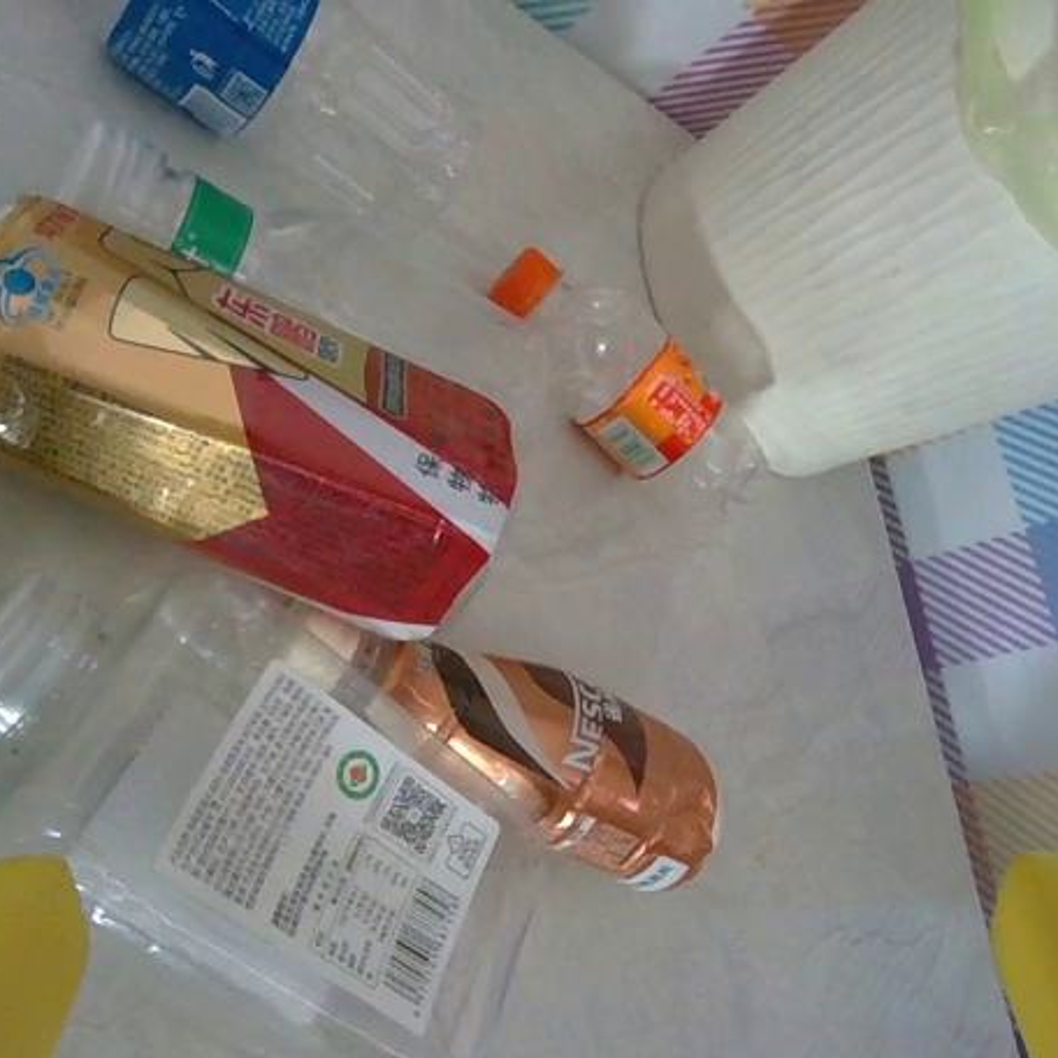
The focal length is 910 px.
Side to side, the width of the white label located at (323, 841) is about 5.7 cm.
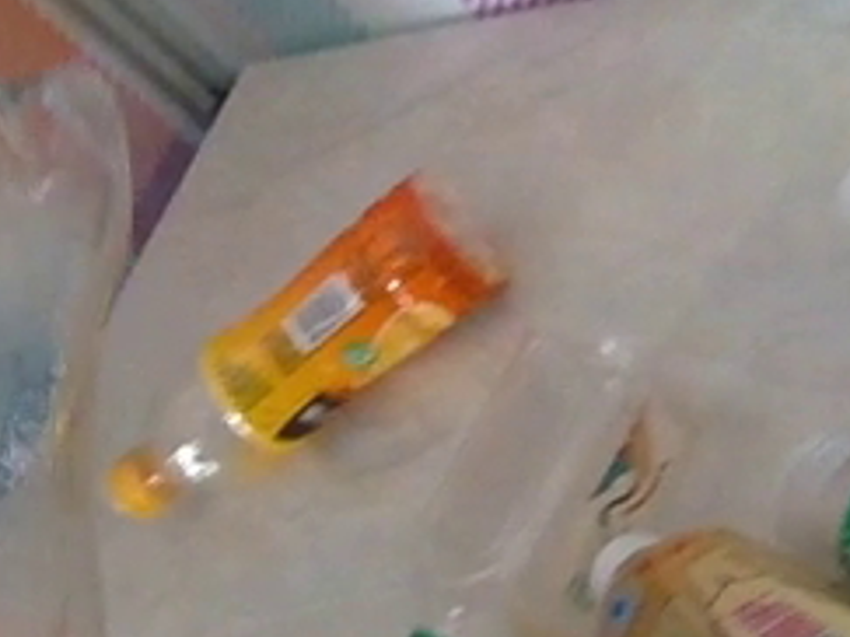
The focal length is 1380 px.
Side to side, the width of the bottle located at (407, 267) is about 5.4 cm.
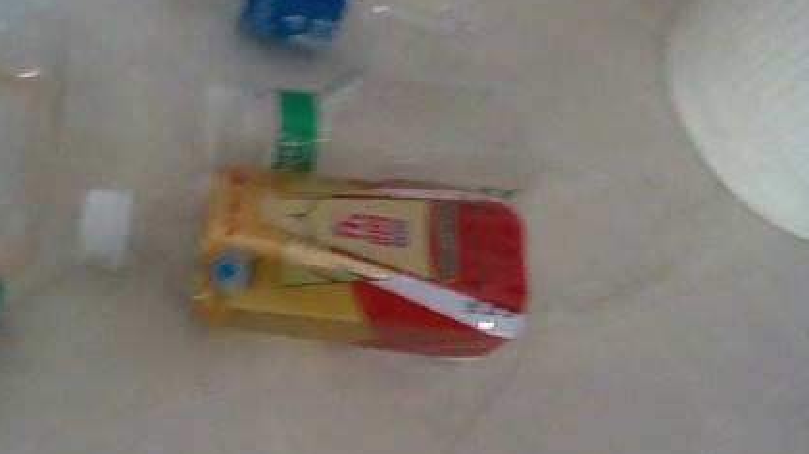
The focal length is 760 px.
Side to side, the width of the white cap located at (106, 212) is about 1.9 cm.
